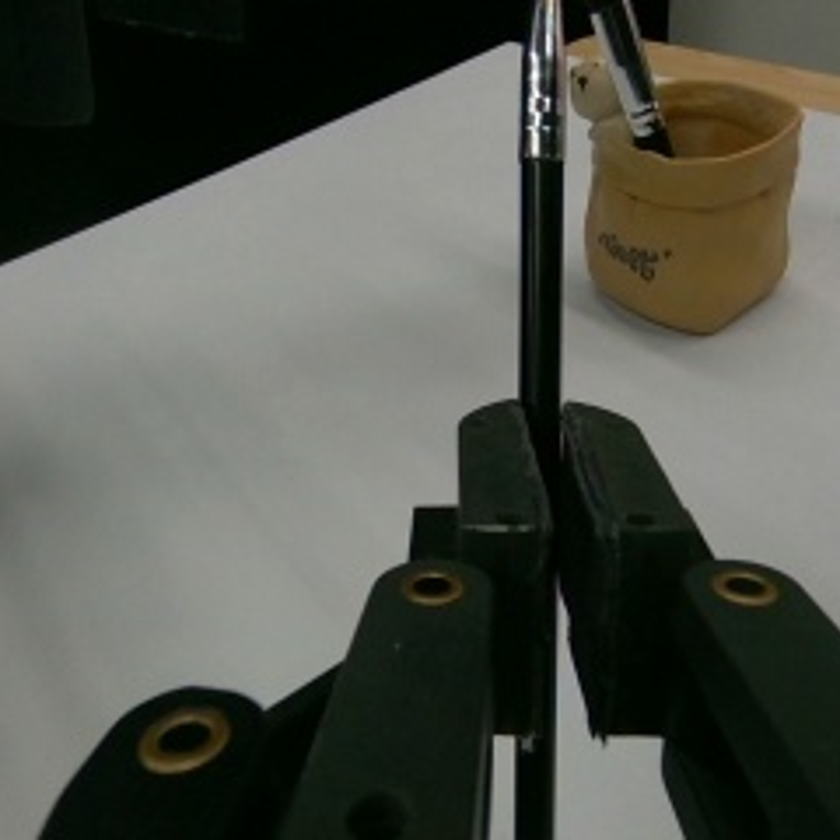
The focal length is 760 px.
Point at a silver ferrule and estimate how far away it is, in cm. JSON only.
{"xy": [544, 103], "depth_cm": 8.5}
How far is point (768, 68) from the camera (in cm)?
54.6
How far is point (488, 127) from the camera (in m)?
0.506
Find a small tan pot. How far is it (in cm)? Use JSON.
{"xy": [691, 211], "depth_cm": 27.6}
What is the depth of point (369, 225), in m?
0.432
